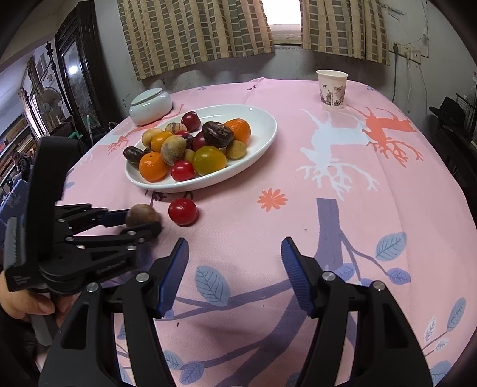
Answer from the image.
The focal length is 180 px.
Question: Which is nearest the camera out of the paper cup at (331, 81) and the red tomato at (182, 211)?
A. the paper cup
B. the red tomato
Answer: B. the red tomato

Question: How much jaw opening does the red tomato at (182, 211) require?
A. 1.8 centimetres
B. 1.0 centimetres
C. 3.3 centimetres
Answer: C. 3.3 centimetres

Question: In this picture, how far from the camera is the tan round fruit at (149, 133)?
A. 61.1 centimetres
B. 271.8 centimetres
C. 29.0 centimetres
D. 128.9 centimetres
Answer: C. 29.0 centimetres

